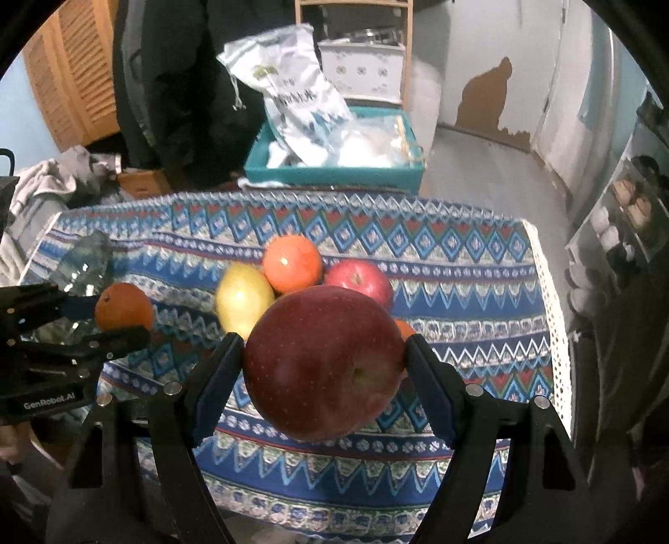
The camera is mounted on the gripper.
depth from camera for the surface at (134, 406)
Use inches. It's about 2.4in away.
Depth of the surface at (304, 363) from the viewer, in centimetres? 8.8cm, roughly.
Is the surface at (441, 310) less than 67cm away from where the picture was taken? yep
